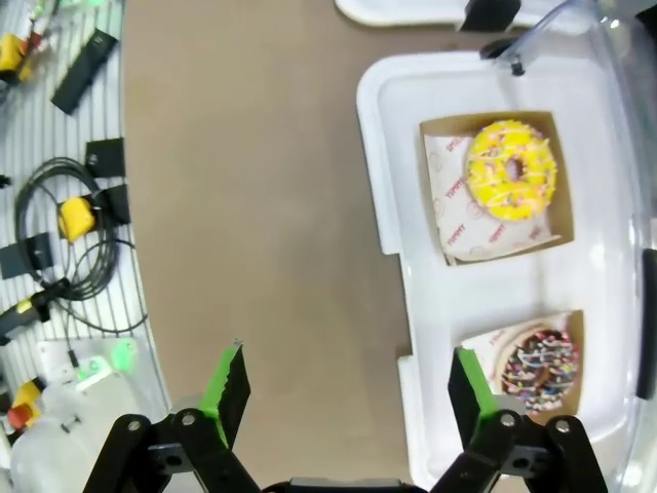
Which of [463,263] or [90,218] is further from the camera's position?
[90,218]

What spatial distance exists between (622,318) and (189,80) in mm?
550

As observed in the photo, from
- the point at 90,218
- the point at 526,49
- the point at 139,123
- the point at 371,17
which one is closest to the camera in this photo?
the point at 526,49

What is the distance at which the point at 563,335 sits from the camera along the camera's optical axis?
12.73 inches

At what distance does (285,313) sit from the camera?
1.190 ft

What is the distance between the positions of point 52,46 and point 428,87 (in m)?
0.670

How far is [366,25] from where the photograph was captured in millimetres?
329

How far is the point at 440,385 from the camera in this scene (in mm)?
357

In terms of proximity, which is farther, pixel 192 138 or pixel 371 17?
pixel 192 138

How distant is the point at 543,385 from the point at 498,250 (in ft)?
0.497

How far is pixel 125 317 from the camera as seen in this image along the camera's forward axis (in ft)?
1.708

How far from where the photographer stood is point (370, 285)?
0.357 m

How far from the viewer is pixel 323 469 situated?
382 millimetres

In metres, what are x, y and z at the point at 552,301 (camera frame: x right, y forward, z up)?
(0.234, 0.346, -0.049)

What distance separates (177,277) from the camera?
1.187 ft

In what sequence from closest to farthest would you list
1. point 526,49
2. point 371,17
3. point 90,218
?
point 526,49
point 371,17
point 90,218

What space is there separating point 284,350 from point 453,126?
0.888 ft

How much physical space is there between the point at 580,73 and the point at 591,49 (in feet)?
0.126

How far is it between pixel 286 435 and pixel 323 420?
4.6cm

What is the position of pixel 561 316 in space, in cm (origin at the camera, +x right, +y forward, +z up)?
(23.6, 33.1, -6.3)

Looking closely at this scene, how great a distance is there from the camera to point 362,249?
0.354 m

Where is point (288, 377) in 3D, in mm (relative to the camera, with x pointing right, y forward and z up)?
(-42, 370, -125)
